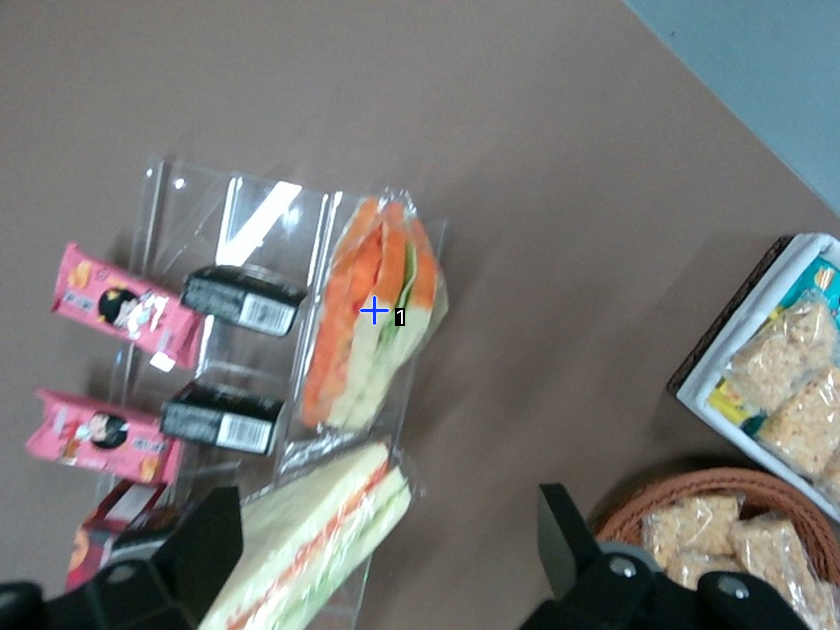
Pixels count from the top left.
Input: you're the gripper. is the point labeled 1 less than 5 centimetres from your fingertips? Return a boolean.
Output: false
